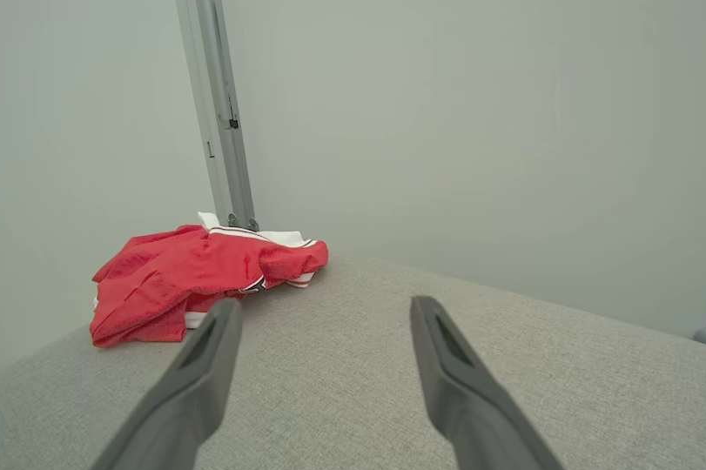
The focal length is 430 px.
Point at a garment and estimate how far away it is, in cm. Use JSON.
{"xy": [190, 266], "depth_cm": 43.8}
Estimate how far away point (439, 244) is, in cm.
83.2
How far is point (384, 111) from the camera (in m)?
0.801
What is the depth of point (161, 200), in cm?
92.5
